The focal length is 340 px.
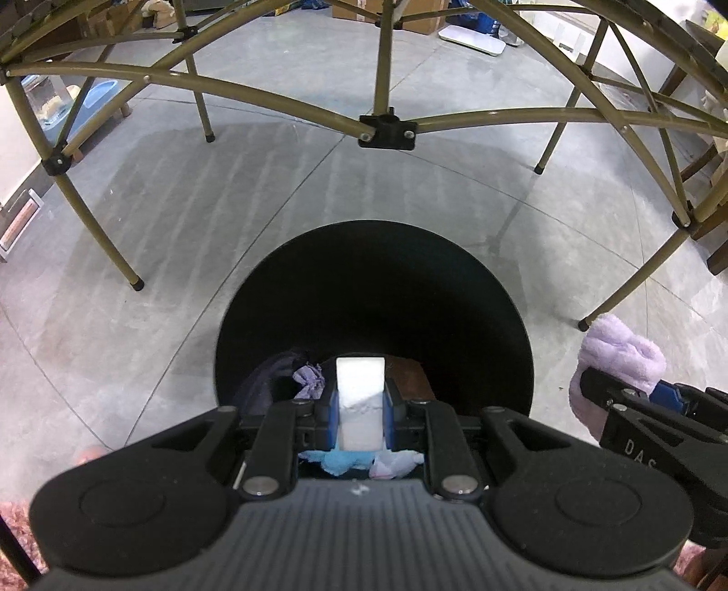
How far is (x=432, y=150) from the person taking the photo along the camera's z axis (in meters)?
0.731

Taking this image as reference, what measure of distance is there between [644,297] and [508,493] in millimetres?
826

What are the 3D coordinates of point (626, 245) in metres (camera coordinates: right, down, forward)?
(0.663, -0.147, 0.657)

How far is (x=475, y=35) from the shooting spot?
121.6 cm

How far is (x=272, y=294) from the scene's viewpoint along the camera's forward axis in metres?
0.270

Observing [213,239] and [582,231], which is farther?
[582,231]

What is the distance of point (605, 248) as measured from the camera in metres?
0.642

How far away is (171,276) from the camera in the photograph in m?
0.540

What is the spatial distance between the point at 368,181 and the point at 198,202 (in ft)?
1.170

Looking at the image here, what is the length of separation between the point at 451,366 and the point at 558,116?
10.73 inches

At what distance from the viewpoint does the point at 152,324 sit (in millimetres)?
497

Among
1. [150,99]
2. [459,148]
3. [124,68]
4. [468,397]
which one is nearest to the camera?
[124,68]

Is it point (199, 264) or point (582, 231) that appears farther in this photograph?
point (582, 231)

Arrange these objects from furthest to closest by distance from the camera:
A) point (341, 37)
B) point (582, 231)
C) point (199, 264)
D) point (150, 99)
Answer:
point (341, 37)
point (150, 99)
point (582, 231)
point (199, 264)

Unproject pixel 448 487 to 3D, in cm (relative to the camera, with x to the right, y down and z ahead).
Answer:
(1.7, 3.6, 5.9)

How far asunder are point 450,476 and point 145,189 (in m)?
0.832

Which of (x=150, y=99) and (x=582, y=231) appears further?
(x=150, y=99)

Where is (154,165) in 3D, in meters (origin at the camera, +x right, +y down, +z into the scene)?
(-0.515, -0.343, 0.677)

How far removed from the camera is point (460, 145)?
2.462 ft

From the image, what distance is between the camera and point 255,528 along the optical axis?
4.7 centimetres

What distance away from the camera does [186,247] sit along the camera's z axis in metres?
0.570

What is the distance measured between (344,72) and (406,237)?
951mm

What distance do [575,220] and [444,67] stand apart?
30.21 inches
